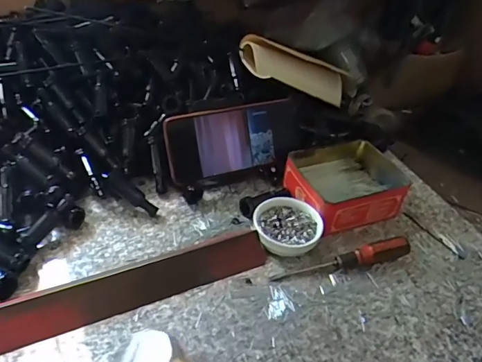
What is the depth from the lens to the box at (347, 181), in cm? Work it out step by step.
Edges: (283, 184), (411, 184)
Physical span parallel to the image plane ≈ 15.6 cm
Span in pixels = 411 - 283 = 128 px
Focal length ≈ 410 px
Depth = focal length * physical span / span in pixels = 410 * 15.6 / 128 = 50.0 cm
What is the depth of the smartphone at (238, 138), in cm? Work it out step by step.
Edges: (167, 155), (298, 135)
Physical span parallel to the image plane ≈ 15.8 cm
Span in pixels = sqrt((298 - 167)^2 + (155 - 135)^2) = 133 px
Depth = focal length * physical span / span in pixels = 410 * 15.8 / 133 = 48.7 cm
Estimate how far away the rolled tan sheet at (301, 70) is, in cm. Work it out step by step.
Edges: (239, 49), (342, 89)
Physical span parallel to the image plane ≈ 16.6 cm
Span in pixels = sqrt((342 - 239)^2 + (89 - 49)^2) = 110 px
Depth = focal length * physical span / span in pixels = 410 * 16.6 / 110 = 61.9 cm
